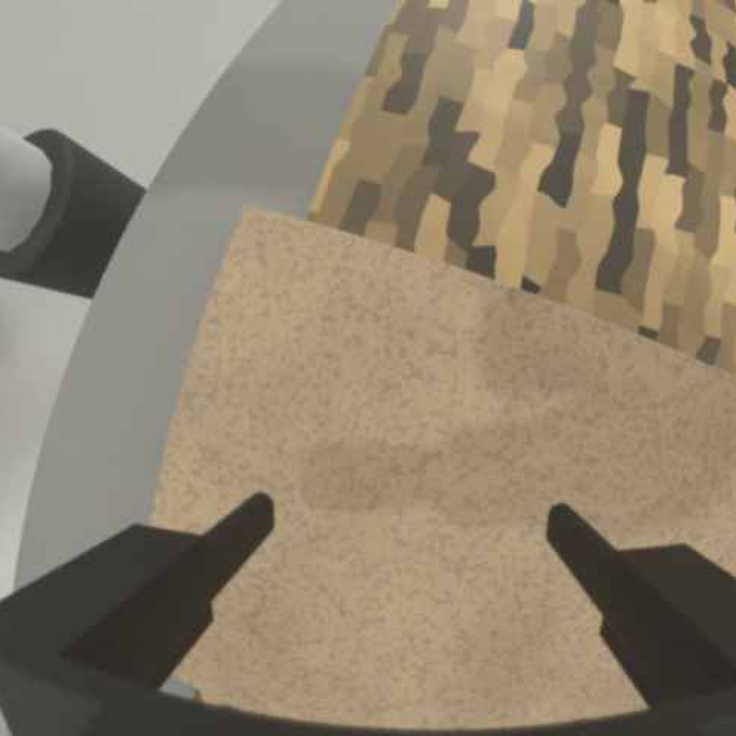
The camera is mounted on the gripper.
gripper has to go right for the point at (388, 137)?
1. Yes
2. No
2
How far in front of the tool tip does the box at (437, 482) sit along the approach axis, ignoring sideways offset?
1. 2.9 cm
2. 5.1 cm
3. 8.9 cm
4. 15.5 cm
1
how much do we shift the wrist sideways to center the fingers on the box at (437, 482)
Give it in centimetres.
right by 1.0 cm
